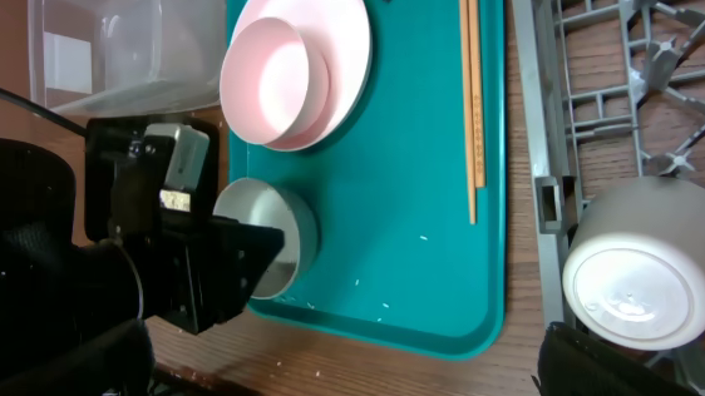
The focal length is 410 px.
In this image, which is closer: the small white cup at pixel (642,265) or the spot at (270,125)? small white cup at pixel (642,265)
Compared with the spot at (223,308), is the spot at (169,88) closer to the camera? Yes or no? No
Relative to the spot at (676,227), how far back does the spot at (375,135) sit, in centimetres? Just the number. 20
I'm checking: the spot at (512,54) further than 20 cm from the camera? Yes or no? Yes
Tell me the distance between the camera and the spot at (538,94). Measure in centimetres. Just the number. 21
